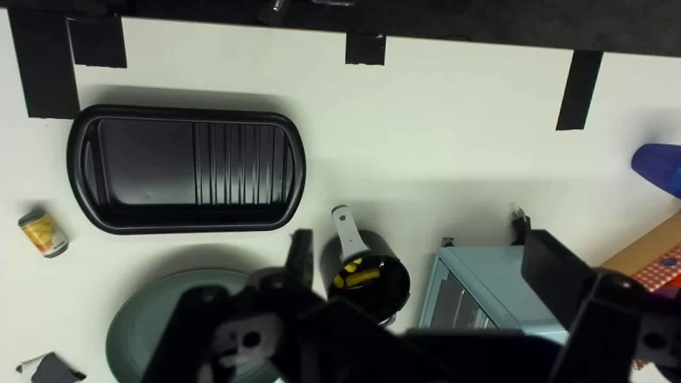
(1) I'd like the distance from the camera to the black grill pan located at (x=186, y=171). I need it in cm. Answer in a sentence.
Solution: The distance between the lens and the black grill pan located at (x=186, y=171) is 47.3 cm.
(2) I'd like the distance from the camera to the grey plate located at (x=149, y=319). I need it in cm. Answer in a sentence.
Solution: The distance between the lens and the grey plate located at (x=149, y=319) is 54.6 cm.
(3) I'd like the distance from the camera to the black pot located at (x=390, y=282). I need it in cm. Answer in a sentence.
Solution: The distance between the lens and the black pot located at (x=390, y=282) is 53.8 cm.
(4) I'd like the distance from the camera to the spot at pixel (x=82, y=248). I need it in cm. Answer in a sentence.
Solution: The distance between the lens and the spot at pixel (x=82, y=248) is 48.1 cm.
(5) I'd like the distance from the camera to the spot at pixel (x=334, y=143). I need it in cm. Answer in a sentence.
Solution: The distance between the lens and the spot at pixel (x=334, y=143) is 50.3 cm.
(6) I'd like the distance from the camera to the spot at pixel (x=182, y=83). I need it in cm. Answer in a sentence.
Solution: The distance between the lens and the spot at pixel (x=182, y=83) is 42.9 cm.
